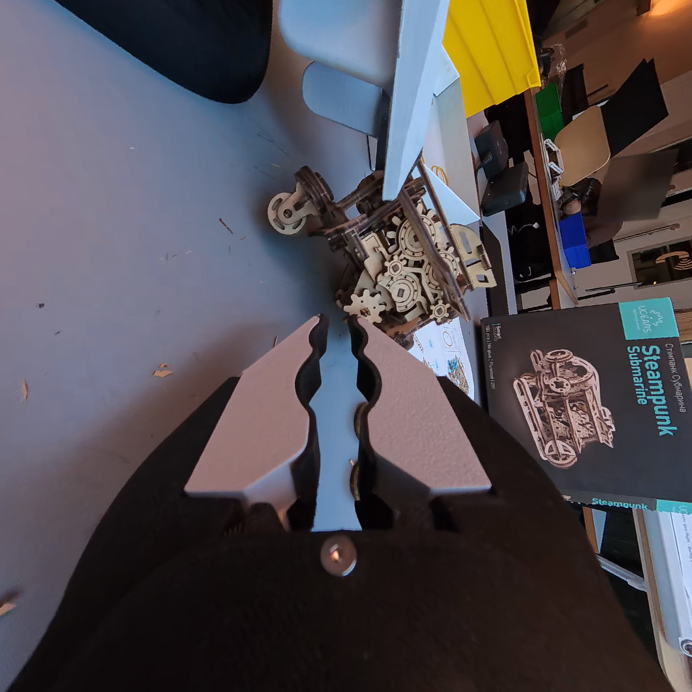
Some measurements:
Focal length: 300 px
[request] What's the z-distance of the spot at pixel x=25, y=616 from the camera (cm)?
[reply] 8.3 centimetres.
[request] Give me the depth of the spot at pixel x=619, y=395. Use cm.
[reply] 30.2 centimetres.
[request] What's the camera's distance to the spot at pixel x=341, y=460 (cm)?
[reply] 18.1 centimetres.
